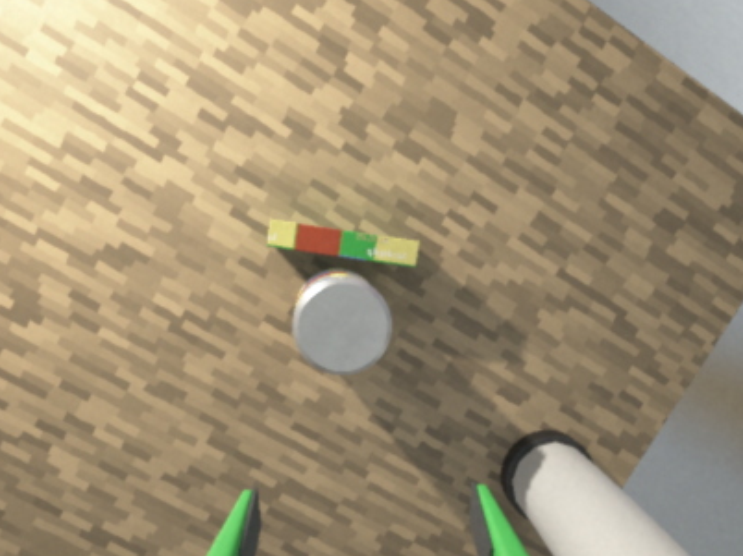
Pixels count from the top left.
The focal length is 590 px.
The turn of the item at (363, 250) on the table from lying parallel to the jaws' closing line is 9°.
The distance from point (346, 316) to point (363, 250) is 2.9 inches.
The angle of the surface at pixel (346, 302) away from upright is 90°.
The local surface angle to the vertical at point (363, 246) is 90°.
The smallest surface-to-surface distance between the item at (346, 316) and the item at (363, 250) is 0.5 inches.
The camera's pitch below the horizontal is 83°.
